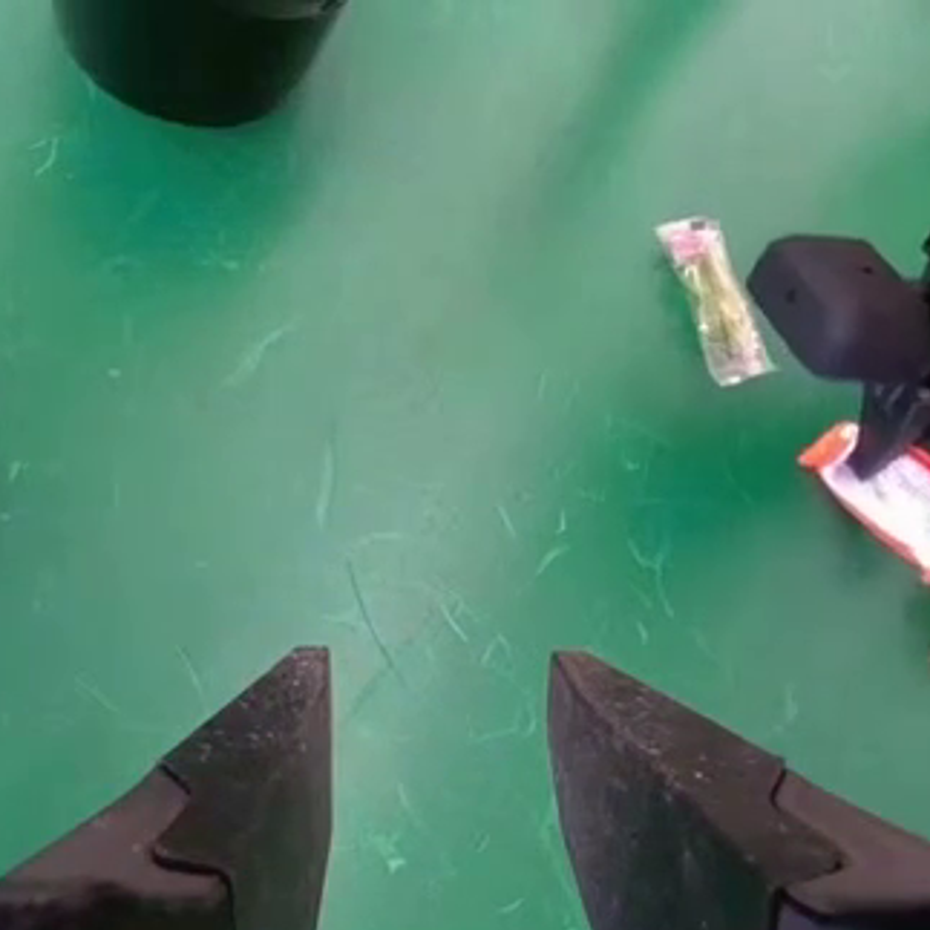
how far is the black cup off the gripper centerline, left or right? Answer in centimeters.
left by 6.9 cm

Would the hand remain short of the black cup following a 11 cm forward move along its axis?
yes

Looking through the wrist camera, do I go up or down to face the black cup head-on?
up

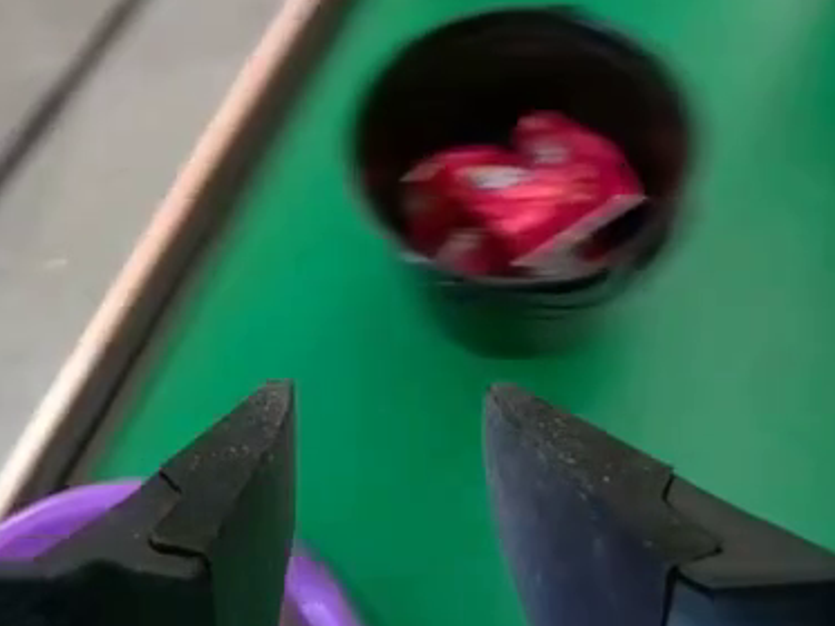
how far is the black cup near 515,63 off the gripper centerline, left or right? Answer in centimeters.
right by 8.2 cm

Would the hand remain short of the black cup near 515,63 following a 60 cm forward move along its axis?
no

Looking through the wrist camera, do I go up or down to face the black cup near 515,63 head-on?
up

